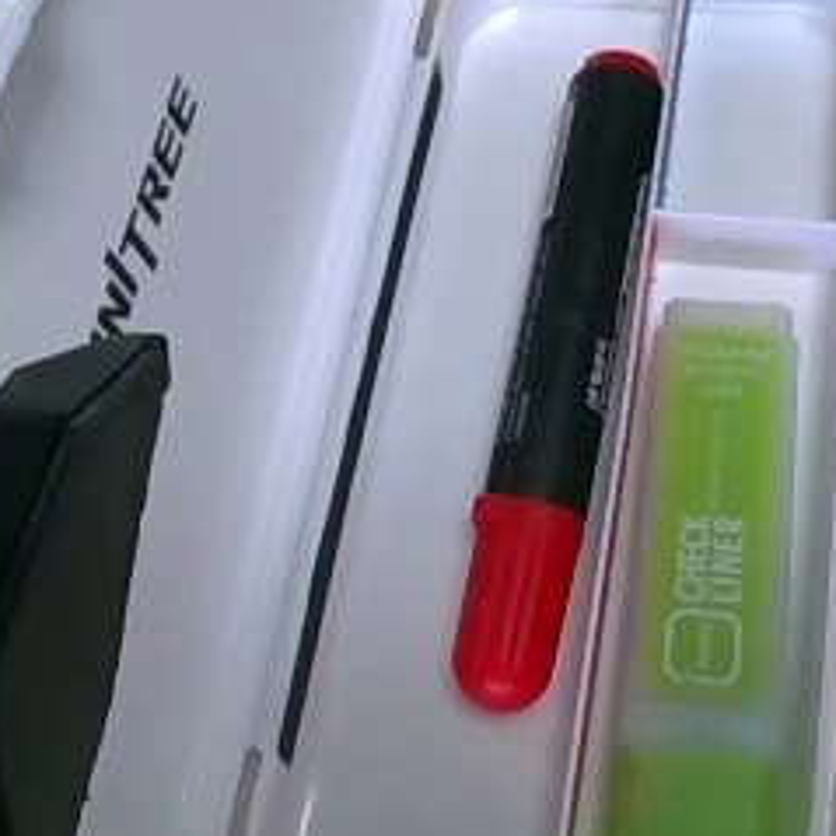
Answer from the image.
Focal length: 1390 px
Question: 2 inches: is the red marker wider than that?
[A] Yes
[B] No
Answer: B

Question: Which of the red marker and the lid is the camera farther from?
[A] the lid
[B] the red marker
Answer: B

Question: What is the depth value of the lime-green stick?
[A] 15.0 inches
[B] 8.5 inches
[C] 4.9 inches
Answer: B

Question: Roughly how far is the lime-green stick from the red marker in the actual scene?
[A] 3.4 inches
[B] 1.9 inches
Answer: B

